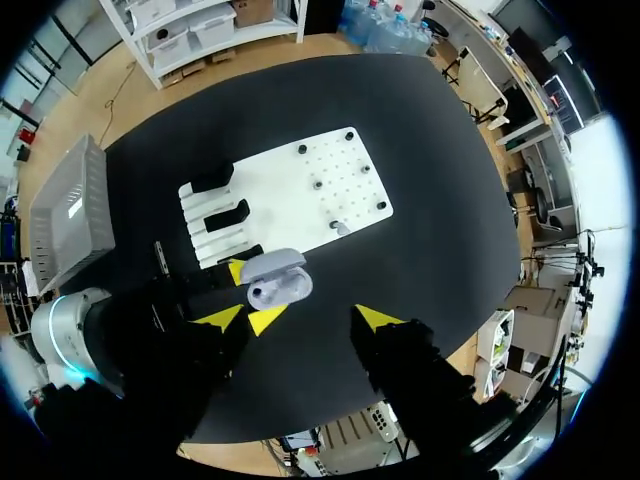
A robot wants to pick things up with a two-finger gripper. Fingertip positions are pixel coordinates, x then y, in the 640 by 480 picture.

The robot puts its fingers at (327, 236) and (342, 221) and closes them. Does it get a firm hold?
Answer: Yes

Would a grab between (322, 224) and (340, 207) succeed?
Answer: No

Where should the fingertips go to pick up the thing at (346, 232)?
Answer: [[326, 238], [345, 221]]

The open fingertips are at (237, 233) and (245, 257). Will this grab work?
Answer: No

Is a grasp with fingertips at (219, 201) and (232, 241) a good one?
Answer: Yes

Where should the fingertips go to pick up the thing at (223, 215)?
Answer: [[225, 205], [235, 233]]

